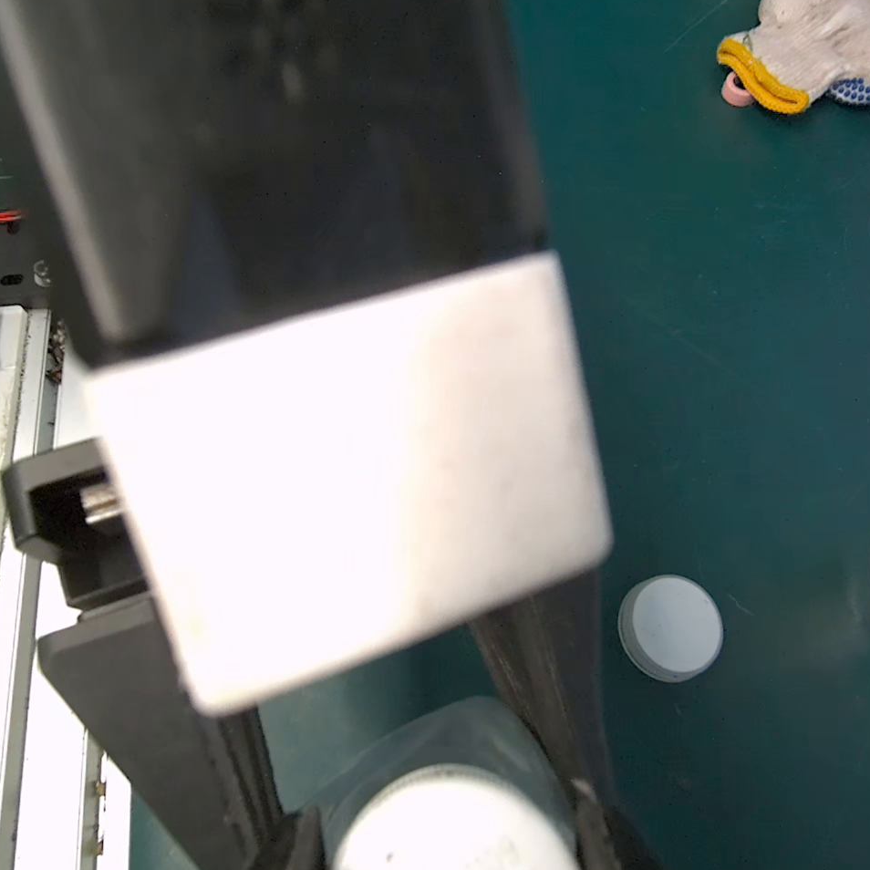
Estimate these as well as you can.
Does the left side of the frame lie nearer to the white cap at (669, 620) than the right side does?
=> No
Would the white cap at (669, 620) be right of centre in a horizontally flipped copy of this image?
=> No
